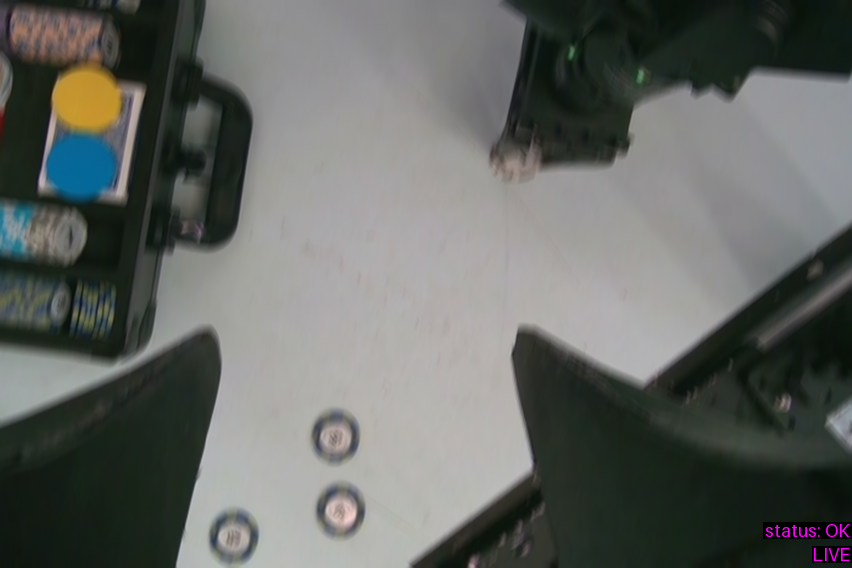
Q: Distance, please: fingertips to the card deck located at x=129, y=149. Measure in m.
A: Around 0.330 metres to the card deck located at x=129, y=149.
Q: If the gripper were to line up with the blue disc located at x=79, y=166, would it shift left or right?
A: The blue disc located at x=79, y=166? left.
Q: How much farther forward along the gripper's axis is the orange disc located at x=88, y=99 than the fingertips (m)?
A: Estimated 0.274 metres.
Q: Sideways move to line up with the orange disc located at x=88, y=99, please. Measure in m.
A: 0.211 metres to the left to line up with the orange disc located at x=88, y=99.
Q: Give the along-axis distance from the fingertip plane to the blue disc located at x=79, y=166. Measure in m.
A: The blue disc located at x=79, y=166 is 0.232 metres ahead.
